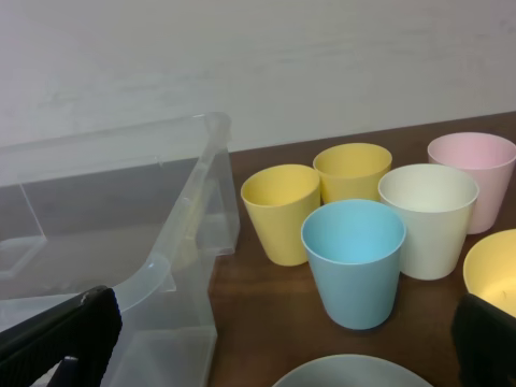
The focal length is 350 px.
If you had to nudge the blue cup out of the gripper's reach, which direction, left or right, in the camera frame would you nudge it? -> right
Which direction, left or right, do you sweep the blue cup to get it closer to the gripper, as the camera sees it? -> left
